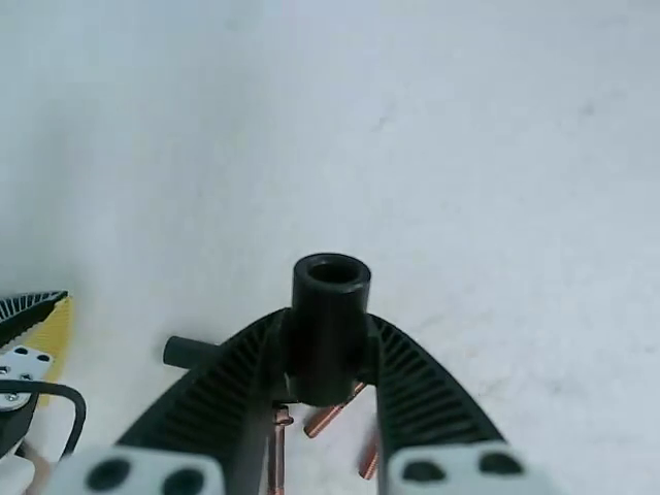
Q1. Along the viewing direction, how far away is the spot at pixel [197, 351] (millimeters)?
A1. 273 mm

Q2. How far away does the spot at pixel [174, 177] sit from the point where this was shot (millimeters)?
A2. 295 mm

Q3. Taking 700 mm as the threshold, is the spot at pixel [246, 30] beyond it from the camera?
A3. no

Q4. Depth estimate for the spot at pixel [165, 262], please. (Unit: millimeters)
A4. 291 mm

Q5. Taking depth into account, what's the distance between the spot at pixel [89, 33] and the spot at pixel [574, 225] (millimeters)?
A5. 335 mm

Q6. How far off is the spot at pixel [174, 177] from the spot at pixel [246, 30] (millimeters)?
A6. 106 mm

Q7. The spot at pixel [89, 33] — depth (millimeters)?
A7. 299 mm

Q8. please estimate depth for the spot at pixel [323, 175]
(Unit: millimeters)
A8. 297 mm

